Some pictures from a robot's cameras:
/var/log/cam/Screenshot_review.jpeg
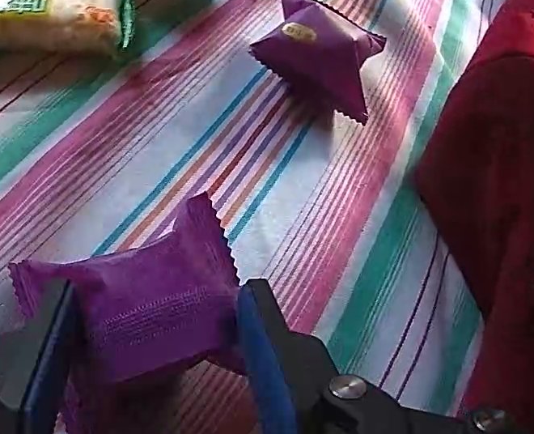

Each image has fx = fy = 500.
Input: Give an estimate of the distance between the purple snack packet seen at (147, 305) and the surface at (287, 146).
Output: 11.1 centimeters.
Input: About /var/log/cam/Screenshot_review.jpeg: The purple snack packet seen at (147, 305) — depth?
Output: 12.2 centimeters.
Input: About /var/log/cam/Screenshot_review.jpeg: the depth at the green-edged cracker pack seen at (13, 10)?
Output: 17.6 centimeters.
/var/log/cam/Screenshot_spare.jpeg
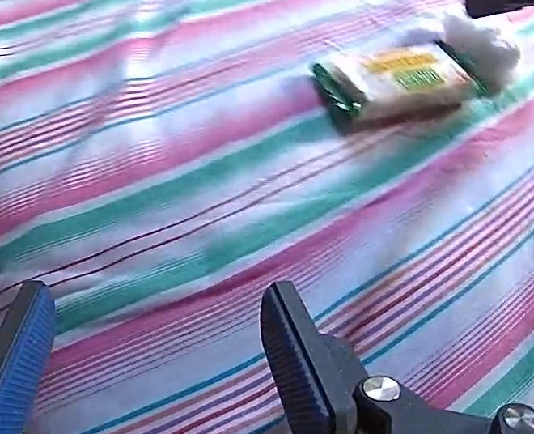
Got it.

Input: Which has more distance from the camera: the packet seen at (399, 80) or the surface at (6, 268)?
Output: The packet seen at (399, 80).
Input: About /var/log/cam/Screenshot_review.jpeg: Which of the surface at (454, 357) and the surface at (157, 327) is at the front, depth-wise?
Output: The surface at (157, 327).
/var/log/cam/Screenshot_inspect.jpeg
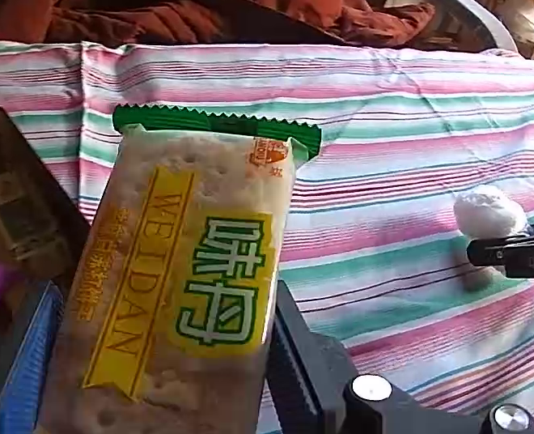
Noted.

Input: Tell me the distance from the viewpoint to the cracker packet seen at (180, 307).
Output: 10.4 centimeters.
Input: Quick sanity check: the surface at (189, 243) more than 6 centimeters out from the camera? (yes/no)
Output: Yes.
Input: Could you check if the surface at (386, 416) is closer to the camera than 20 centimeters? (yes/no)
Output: Yes.
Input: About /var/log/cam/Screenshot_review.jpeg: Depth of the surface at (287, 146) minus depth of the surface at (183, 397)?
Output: 6.5 centimeters.
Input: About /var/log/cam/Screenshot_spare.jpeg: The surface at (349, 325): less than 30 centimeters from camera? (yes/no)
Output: Yes.
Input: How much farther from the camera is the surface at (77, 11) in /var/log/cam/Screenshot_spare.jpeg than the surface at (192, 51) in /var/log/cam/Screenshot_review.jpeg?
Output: 10.6 centimeters.
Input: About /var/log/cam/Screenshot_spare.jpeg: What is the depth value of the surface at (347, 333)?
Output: 22.1 centimeters.
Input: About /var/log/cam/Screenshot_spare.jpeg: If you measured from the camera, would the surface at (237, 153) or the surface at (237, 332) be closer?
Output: The surface at (237, 332).
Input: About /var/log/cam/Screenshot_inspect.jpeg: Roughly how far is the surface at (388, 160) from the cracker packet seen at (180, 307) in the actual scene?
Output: 35.3 centimeters.
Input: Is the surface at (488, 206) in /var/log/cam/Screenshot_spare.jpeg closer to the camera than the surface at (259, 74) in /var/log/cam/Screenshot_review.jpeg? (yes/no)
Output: No.
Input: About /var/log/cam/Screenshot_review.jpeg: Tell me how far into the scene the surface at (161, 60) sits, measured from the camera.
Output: 21.4 centimeters.
